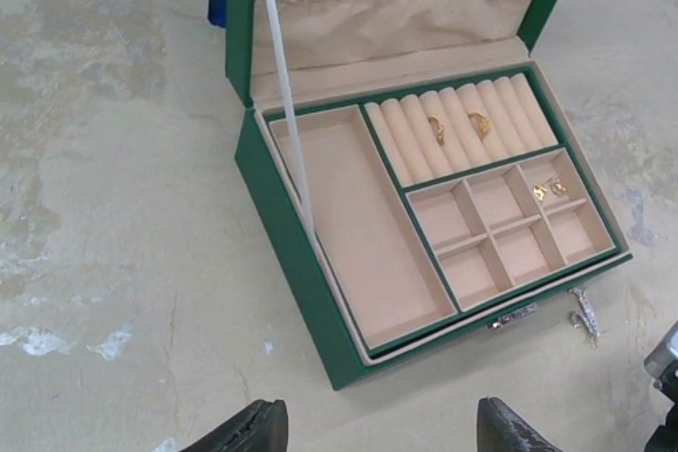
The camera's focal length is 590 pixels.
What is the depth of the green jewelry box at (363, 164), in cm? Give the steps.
True size ≈ 23.4 cm
Endpoints: (250, 191), (563, 117)
Size in pixels = √((563 - 250)² + (191 - 117)²) = 322 px
Distance = focal length × true size / size in pixels = 590 × 23.4 / 322 = 42.9 cm
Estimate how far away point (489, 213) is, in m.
0.411
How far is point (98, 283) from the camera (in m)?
0.340
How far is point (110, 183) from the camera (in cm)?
35.8
